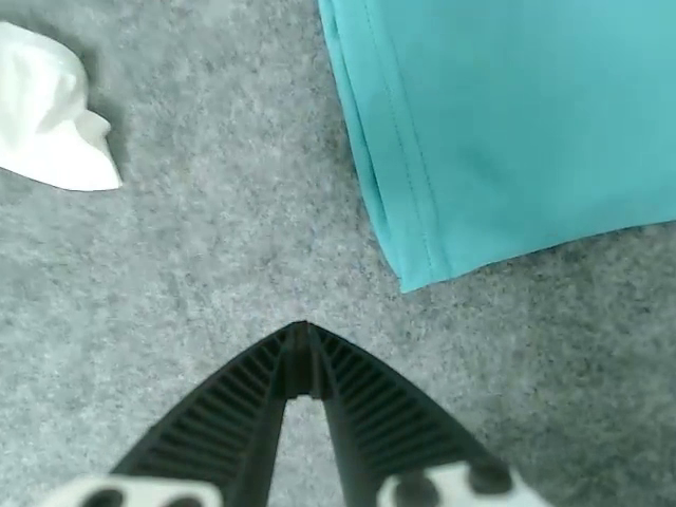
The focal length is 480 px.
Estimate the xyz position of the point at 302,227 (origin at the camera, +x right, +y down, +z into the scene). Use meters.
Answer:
(-0.014, -0.011, 0.195)

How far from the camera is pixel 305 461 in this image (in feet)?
0.69

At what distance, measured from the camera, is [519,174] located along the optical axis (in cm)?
18.3

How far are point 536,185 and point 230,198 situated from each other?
12.0 centimetres

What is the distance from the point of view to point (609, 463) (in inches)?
7.91

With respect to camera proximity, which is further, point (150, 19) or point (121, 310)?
point (121, 310)

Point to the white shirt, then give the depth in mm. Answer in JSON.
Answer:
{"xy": [52, 127], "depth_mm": 171}

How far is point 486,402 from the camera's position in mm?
201

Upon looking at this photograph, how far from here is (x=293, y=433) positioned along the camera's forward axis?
0.21 m

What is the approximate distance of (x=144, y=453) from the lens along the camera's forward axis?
83mm

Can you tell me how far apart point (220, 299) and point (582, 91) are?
0.534ft

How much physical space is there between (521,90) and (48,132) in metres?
0.17

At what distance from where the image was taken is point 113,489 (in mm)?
73

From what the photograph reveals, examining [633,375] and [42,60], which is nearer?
[42,60]

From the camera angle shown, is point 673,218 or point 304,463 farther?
point 304,463

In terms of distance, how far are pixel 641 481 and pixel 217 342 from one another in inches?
7.47

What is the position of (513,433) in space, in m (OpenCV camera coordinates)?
(0.075, 0.075, 0.202)

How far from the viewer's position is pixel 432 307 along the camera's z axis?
7.74 inches
